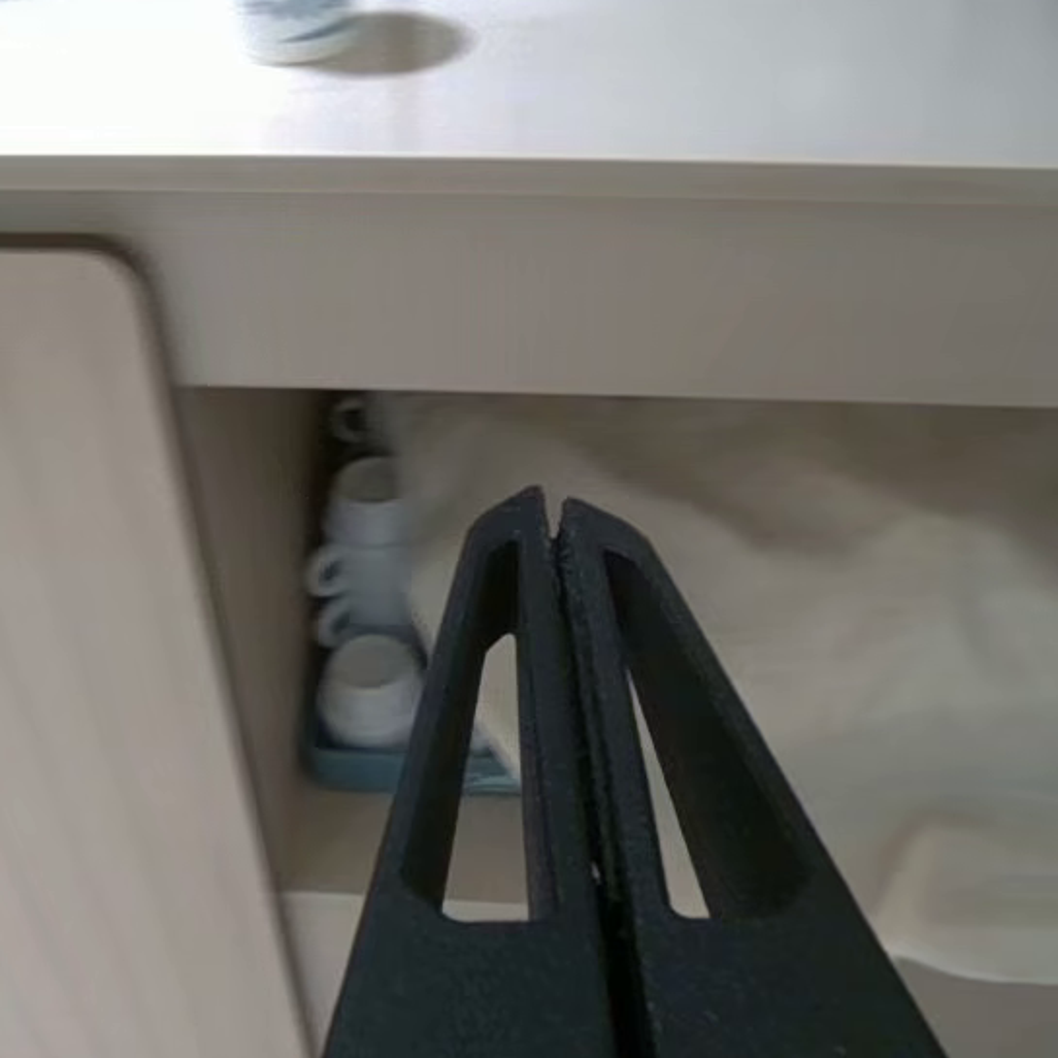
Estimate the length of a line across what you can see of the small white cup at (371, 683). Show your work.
True size ≈ 7.3 cm
Endpoints: (357, 746), (382, 636)
Apparent size = √((382 - 357)² + (746 - 636)²) = 113 px
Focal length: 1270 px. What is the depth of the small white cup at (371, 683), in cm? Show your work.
Distance = focal length · true size / apparent size = 1270 · 7.3 / 113 = 82.0 cm
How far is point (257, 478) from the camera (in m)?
0.676
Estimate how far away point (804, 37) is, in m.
0.524
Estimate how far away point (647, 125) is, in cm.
46.3
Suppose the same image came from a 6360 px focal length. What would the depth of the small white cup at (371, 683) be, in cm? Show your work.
Distance = focal length · true size / apparent size = 6360 · 7.3 / 113 = 410.9 cm
